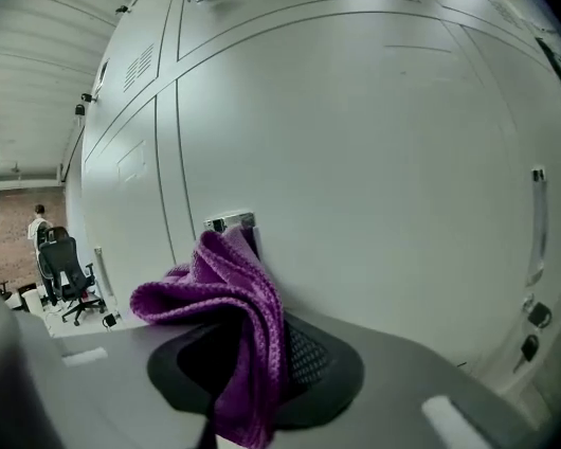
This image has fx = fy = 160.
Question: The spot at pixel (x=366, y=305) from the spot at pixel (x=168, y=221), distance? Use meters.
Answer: roughly 0.169 m

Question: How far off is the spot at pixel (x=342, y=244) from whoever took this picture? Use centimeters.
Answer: roughly 9.4 cm

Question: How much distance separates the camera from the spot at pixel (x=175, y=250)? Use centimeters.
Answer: roughly 12.4 cm

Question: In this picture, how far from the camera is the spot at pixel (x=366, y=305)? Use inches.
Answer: roughly 3.7 in

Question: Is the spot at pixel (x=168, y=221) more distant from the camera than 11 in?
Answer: nope

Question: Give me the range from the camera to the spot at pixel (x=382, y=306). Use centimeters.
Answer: roughly 9.2 cm

